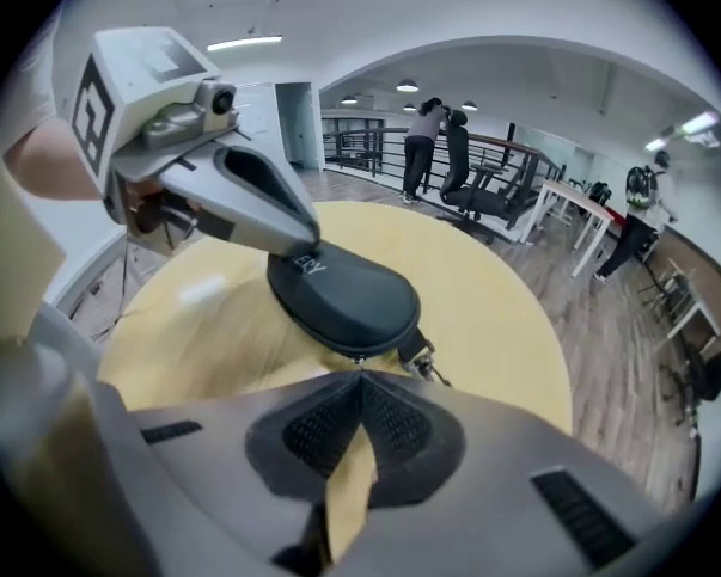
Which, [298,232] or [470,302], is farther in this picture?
[470,302]

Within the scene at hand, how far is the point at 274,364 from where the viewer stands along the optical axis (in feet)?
0.460

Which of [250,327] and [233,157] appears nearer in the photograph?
[233,157]

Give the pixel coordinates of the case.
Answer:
[341,299]

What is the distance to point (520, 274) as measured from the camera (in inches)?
50.43

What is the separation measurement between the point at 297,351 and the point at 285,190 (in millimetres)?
129

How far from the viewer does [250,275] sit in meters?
0.220

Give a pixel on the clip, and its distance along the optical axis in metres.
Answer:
(429, 368), 0.134 metres

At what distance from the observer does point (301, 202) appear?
11.5cm

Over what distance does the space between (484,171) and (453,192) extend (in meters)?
0.358

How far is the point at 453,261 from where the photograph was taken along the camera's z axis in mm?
233

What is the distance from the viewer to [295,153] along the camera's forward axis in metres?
4.326

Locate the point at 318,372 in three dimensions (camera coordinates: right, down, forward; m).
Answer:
(-0.034, 0.068, 0.137)

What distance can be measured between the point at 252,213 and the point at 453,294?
0.202 metres

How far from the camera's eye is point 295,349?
15.1cm

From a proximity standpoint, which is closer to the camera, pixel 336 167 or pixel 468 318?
pixel 468 318

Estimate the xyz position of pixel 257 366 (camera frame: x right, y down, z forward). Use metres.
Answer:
(-0.089, 0.068, 0.138)

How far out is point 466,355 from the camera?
142mm

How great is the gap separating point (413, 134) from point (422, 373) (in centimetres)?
242.5
